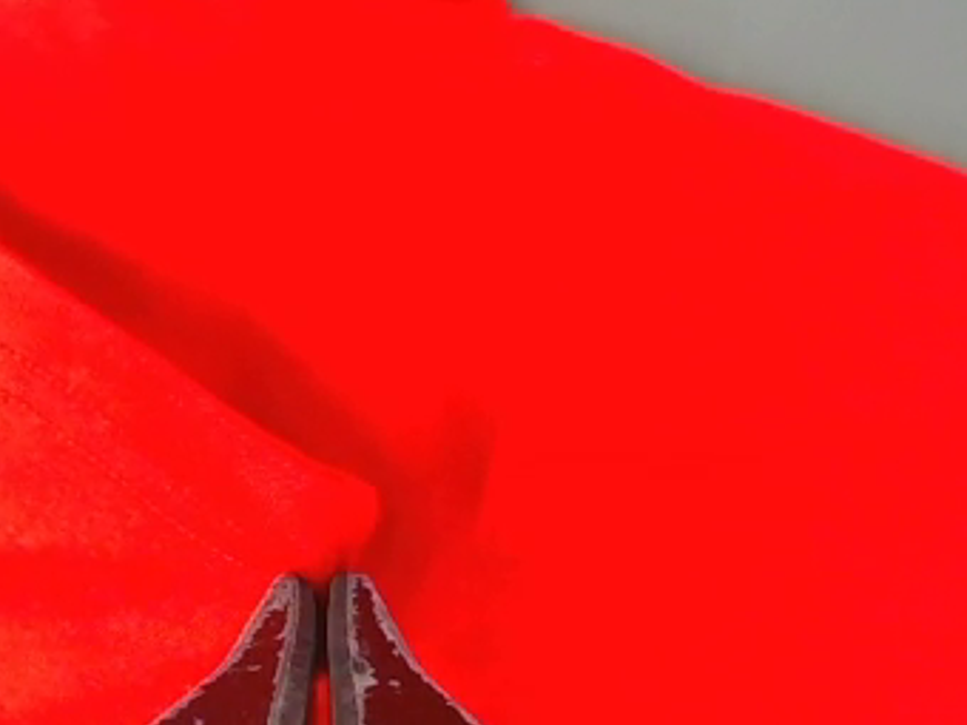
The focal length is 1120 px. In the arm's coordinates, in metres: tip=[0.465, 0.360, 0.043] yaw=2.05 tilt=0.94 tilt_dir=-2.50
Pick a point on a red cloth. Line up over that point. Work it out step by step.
Red cloth: pixel (109, 234)
Where the gripper would land: (349, 592)
Offset right in the picture ≈ -0.039 m
Offset up in the picture ≈ 0.055 m
Picture right, in the arm's axes = (cos(yaw), sin(yaw)) = (cos(2.05), sin(2.05)) = (-0.461, 0.887)
Picture up, in the arm's axes = (-sin(yaw), cos(yaw)) = (-0.887, -0.461)
Move = offset right · picture right + offset up · picture up = -0.039 · (-0.461, 0.887) + 0.055 · (-0.887, -0.461) = (-0.031, -0.060) m
Goal = tip + move = (0.465, 0.360) + (-0.031, -0.060) = (0.434, 0.300) m
Distance to move = √((-0.031)² + (-0.060)²) = 0.068 m
Already lined up (within 0.02 m)? 0.068 ≥ 0.02, so no
